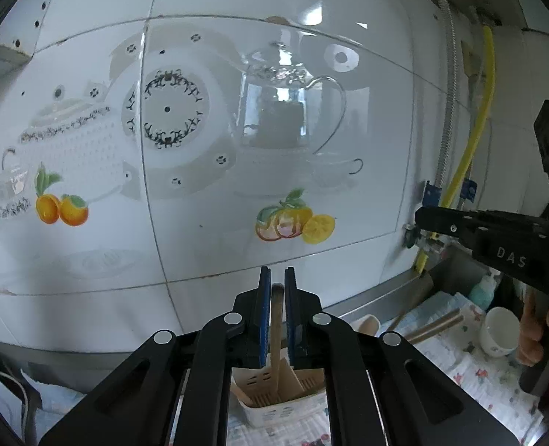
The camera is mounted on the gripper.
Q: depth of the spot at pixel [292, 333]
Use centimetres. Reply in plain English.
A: Maybe 7.5 cm.
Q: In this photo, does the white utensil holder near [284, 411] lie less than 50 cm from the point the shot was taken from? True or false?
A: true
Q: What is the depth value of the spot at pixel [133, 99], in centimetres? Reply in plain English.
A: Approximately 13.5 cm.
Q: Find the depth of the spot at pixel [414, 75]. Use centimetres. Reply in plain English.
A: Around 22.9 cm.
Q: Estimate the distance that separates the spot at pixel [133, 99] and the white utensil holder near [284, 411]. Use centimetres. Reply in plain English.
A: I get 34.0 cm.
